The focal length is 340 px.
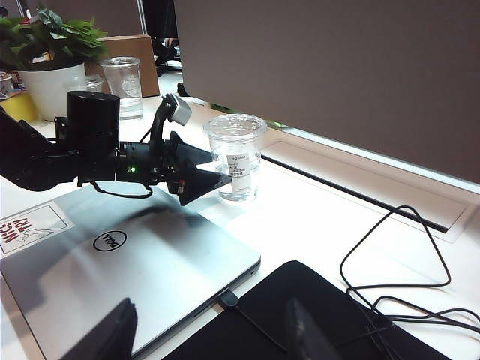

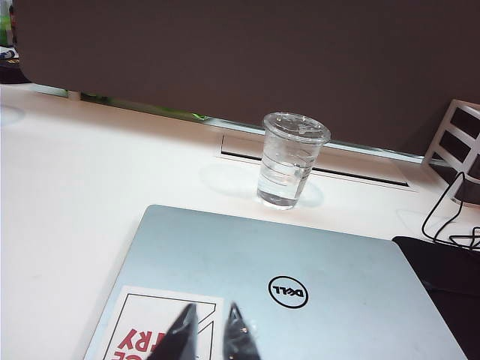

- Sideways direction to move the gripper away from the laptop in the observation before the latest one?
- Right
